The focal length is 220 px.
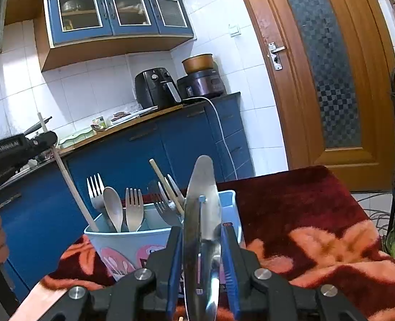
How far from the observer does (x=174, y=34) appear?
139.7 centimetres

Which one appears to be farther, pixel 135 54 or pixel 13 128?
pixel 135 54

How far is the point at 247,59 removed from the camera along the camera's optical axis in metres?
1.40

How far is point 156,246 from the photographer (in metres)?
0.21

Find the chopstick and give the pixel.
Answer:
[73, 187]

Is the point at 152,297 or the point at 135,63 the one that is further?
the point at 135,63

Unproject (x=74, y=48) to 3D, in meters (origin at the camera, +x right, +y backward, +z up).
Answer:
(-0.660, -0.948, 0.620)

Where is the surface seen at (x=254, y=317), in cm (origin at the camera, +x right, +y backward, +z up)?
(2.0, -6.2, -5.5)

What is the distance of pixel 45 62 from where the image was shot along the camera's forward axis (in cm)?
91.8

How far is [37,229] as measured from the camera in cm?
60.4

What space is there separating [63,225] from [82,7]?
44.54 inches

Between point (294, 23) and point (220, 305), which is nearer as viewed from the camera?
point (220, 305)

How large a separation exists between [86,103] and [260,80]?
3.789 feet

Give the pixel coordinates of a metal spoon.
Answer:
(202, 215)

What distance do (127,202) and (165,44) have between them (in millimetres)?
1613

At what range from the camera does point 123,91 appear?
144.2 cm

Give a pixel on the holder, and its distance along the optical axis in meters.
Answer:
(127, 244), 0.221 meters

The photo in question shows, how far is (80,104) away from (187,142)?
2.378 ft

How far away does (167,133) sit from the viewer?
107.4cm

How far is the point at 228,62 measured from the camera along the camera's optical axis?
1.50m
